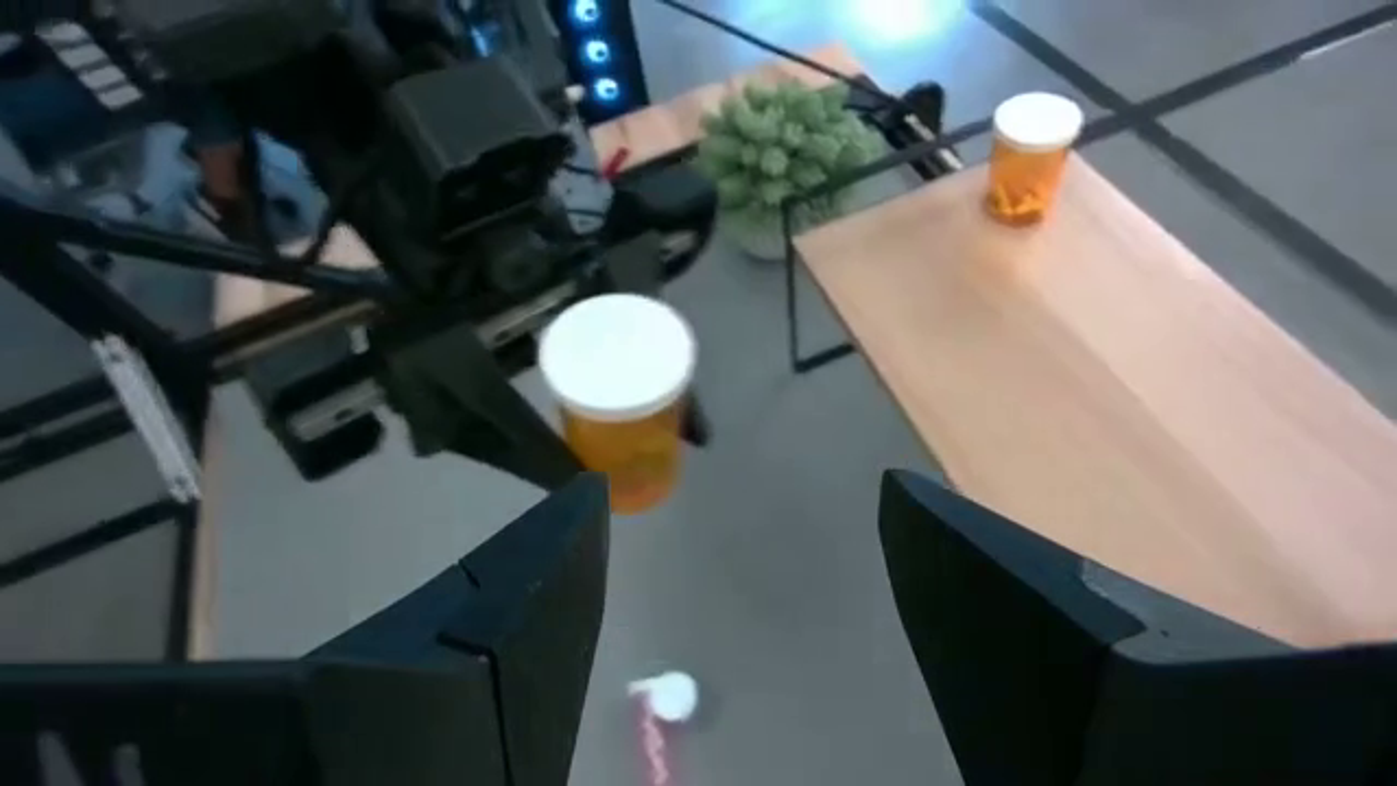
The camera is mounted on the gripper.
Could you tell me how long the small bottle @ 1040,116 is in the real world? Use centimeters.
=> 7.3cm end to end.
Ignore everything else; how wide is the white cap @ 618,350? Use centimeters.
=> Approximately 4.6cm.
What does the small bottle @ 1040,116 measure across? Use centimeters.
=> Best guess: 4.1cm.
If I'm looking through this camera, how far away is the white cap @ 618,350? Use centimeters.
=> About 21.1cm.
